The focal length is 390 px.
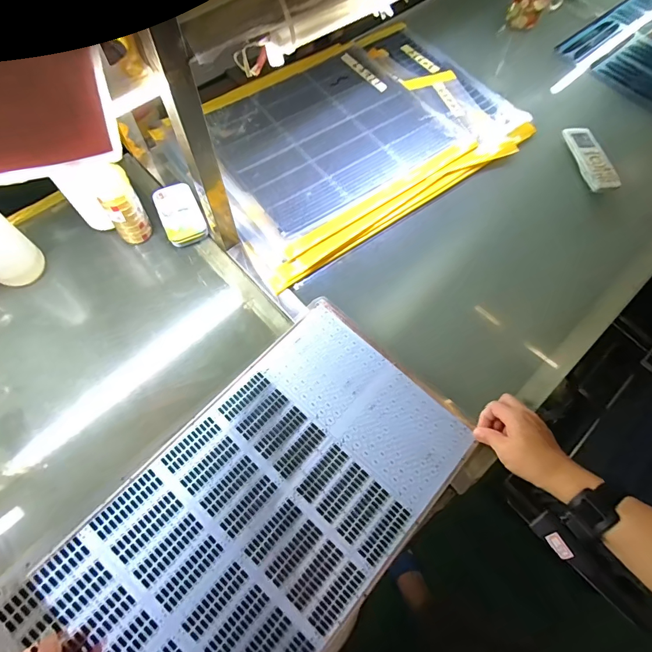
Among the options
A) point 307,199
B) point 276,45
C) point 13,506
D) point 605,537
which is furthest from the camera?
point 307,199

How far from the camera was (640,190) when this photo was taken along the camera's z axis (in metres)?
0.955

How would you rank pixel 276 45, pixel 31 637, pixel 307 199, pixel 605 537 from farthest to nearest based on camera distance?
pixel 307 199 → pixel 276 45 → pixel 605 537 → pixel 31 637

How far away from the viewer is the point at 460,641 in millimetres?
816

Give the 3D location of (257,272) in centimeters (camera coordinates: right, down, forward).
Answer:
(-10.7, -8.4, 61.7)

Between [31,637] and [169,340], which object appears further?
[169,340]

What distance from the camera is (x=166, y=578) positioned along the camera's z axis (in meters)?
0.410

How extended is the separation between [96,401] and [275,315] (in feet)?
0.874

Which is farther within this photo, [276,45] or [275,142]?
[275,142]

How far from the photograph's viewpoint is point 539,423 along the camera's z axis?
46.4 cm

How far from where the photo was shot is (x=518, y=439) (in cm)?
45.9

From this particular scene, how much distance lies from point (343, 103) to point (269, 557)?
76.4 centimetres

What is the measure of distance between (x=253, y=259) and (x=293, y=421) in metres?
0.264

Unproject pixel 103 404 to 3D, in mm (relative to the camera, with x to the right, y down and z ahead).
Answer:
(-297, 105, 526)

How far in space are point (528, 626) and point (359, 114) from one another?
3.424 feet

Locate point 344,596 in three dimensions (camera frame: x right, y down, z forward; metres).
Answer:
(0.021, 0.309, 0.448)

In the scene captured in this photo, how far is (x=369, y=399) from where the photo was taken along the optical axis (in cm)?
53.7

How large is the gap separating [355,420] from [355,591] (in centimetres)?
19.3

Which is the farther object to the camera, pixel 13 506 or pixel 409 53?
pixel 409 53

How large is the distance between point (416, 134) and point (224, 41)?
42.3cm

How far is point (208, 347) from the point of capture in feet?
1.860

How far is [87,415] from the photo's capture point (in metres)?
0.519

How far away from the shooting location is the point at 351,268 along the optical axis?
0.638 m
